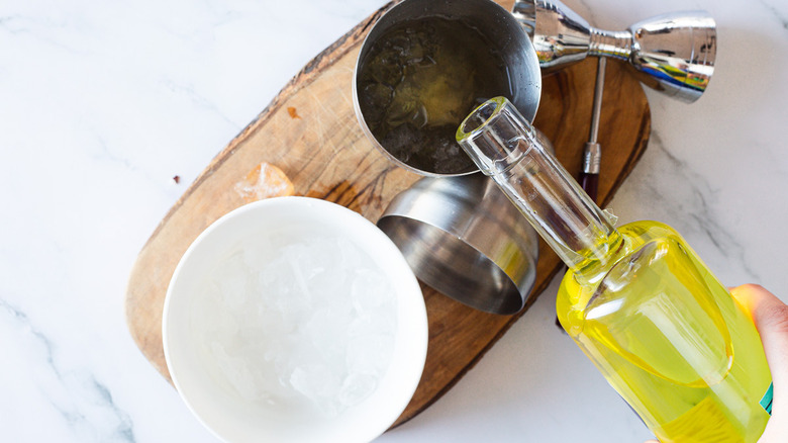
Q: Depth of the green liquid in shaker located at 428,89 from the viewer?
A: About 433 millimeters
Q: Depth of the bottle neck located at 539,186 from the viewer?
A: About 338 millimeters
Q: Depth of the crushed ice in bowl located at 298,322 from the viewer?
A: About 439 millimeters
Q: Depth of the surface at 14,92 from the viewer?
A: About 496 millimeters
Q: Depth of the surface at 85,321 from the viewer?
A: About 501 millimeters
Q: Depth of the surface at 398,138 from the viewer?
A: About 429 millimeters
